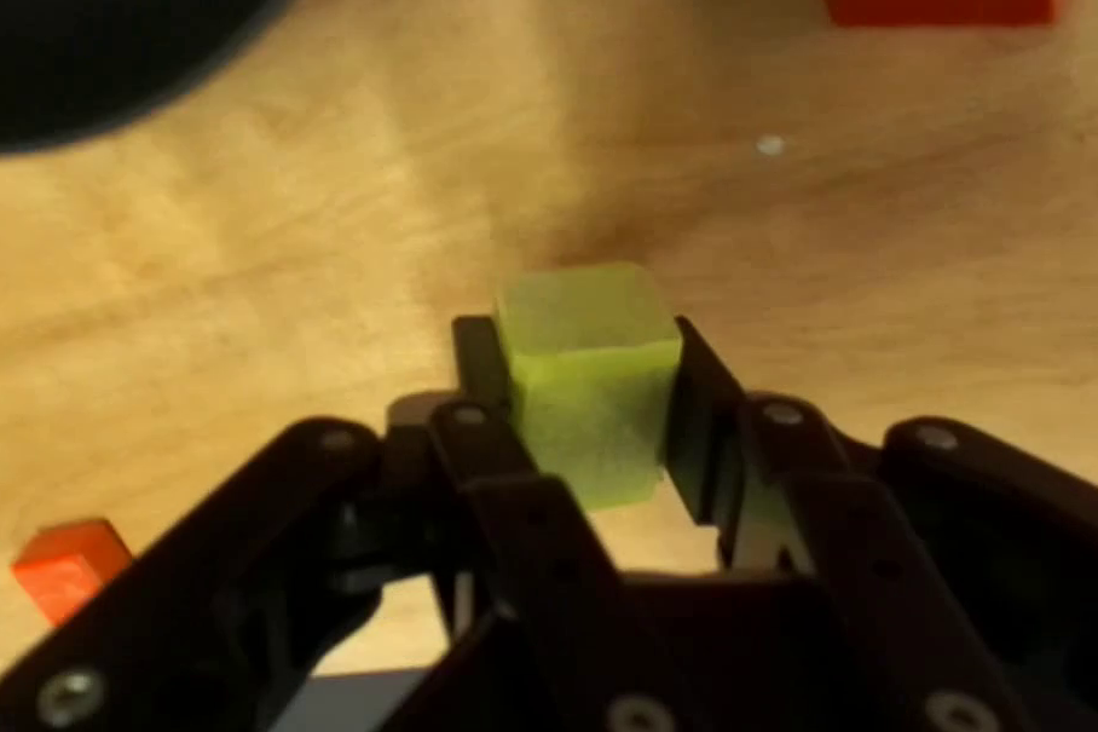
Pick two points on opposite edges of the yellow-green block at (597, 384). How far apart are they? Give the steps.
Physical size ≈ 4.3 cm
Opposite edges: (578, 268), (618, 503)
Apparent size = sqrt((618 - 578)^2 + (503 - 268)^2) = 238 px
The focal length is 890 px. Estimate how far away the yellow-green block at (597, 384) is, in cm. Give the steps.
Distance from the camera = focal length * physical size / apparent size = 890 * 4.3 / 238 = 16.1 cm
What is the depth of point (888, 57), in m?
0.180
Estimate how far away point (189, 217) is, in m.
0.224
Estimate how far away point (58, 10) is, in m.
0.182
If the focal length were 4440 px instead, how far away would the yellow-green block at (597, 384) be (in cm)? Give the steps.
Distance from the camera = focal length * physical size / apparent size = 4440 * 4.3 / 238 = 80.2 cm
